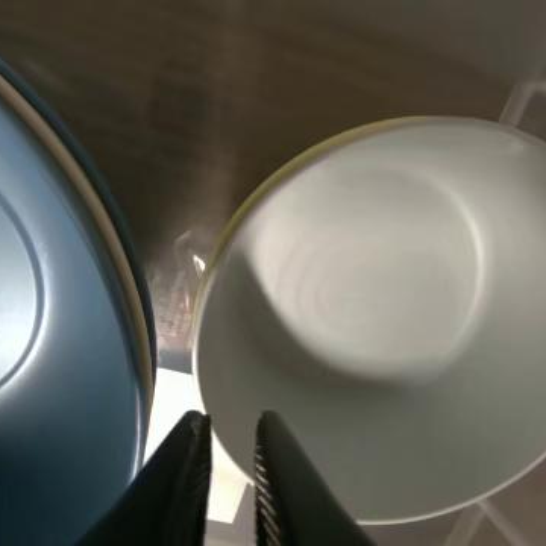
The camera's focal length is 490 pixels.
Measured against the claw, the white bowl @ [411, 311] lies right.
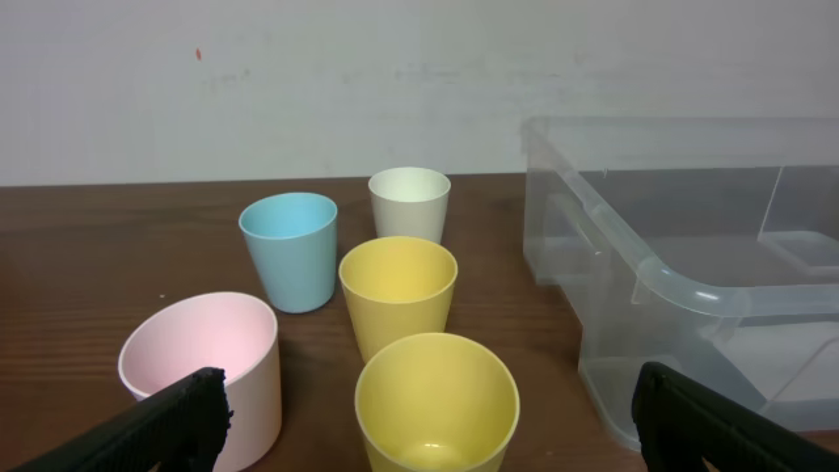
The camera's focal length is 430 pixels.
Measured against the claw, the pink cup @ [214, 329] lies left.
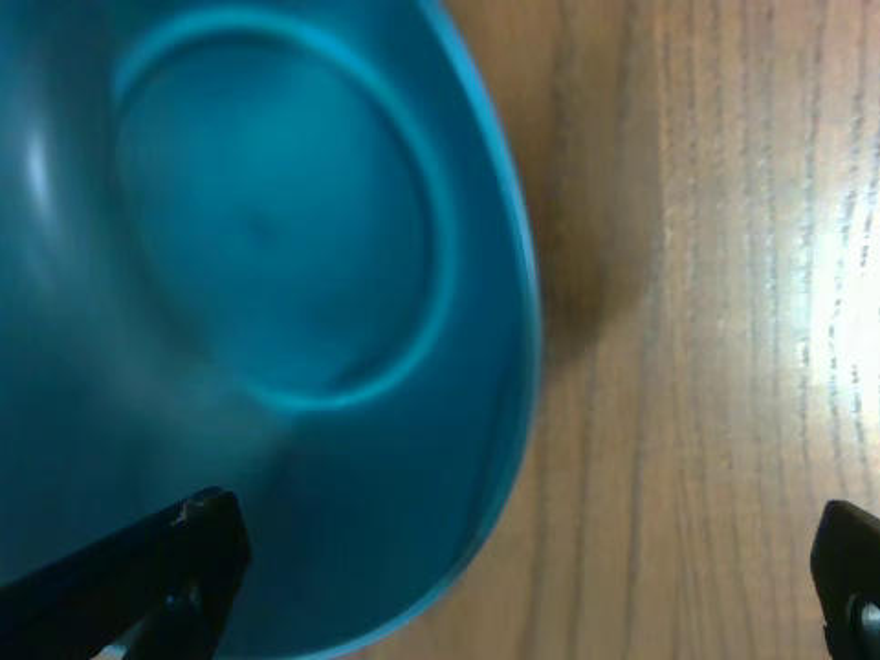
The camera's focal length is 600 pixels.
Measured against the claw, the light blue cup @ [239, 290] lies left.
